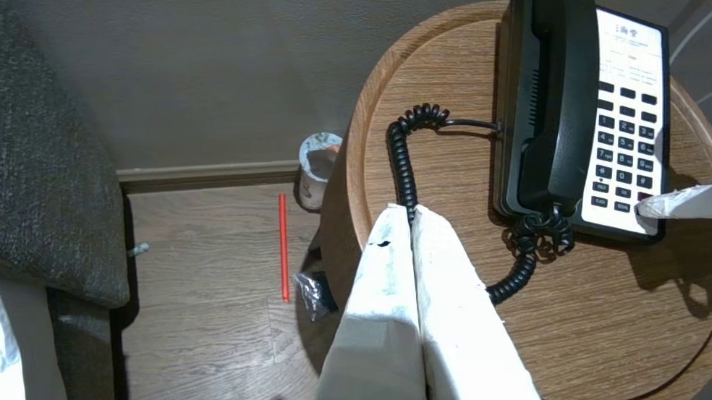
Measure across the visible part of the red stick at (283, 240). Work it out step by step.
True size ≈ 23.8 cm
Opposite edges: (282, 193), (285, 301)
Size in pixels = √((285 − 282)² + (301 − 193)²) = 108 px
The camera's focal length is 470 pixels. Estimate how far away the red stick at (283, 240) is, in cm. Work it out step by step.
Depth = focal length × true size ÷ size in pixels = 470 × 23.8 ÷ 108 = 103.6 cm
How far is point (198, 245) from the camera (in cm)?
94.9
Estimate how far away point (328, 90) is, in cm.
73.0
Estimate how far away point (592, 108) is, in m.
0.353
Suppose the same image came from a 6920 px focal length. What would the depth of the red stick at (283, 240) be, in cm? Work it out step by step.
Depth = focal length × true size ÷ size in pixels = 6920 × 23.8 ÷ 108 = 1525.0 cm
